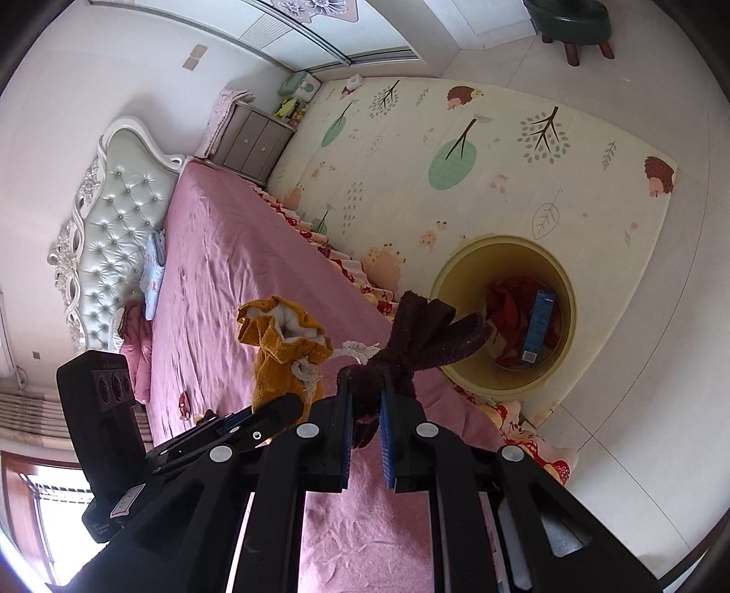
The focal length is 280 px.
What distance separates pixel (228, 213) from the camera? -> Approximately 71.5 cm.
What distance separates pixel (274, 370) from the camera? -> Approximately 16.4 cm.
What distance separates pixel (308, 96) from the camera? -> Approximately 147.7 cm.
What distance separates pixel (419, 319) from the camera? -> Approximately 15.5 cm.
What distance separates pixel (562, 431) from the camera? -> Approximately 53.1 cm.
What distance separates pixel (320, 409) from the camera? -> Approximately 9.4 cm.
